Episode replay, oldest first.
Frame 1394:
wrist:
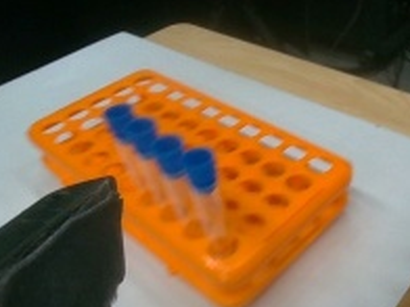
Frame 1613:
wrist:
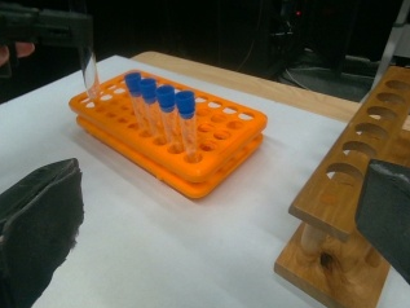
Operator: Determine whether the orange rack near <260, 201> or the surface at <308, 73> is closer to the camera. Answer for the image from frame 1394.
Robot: The orange rack near <260, 201>.
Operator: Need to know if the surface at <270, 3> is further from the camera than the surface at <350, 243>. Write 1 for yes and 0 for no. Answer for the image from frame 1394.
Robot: 1
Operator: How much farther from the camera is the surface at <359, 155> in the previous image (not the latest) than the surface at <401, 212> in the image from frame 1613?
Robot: 29.8 cm.
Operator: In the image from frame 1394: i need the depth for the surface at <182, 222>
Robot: Around 28.1 cm.
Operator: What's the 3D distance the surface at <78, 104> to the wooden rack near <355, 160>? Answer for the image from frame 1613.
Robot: Around 32.7 cm.
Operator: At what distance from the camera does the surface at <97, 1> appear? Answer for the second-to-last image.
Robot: Around 133.2 cm.
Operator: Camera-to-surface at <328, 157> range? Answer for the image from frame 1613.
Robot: Around 20.4 cm.
